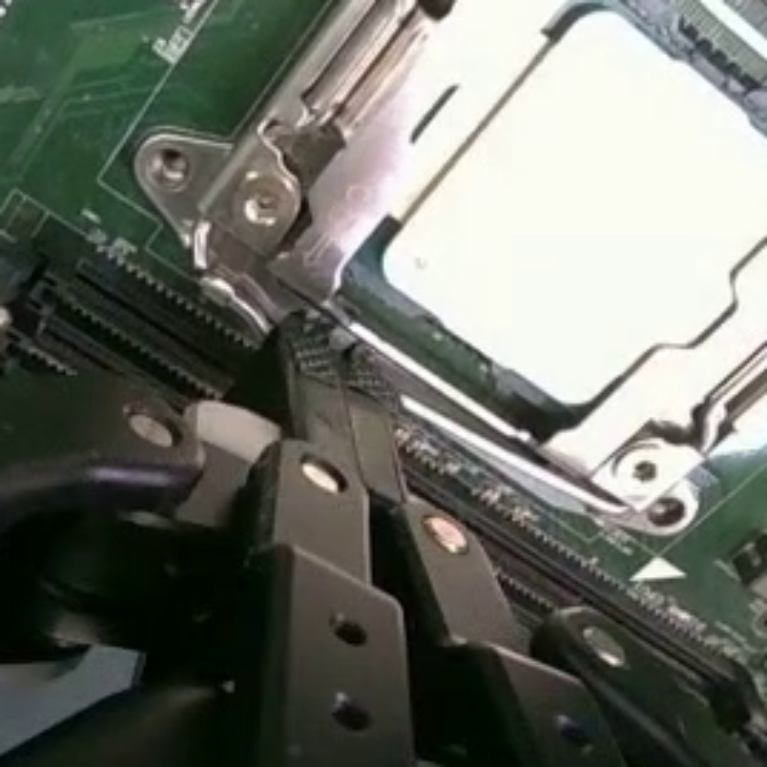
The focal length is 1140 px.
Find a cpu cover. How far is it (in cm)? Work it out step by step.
Position in the image: (579, 153)
Opposite edges: (492, 359), (708, 81)
Size in pixels = sqrt((708 - 492)^2 + (359 - 81)^2) = 352 px
Real size ≈ 4.4 cm
Depth = focal length * real size / size in pixels = 1140 * 4.4 / 352 = 14.2 cm
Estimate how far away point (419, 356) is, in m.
0.164
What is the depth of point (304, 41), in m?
0.143
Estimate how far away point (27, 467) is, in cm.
9.6
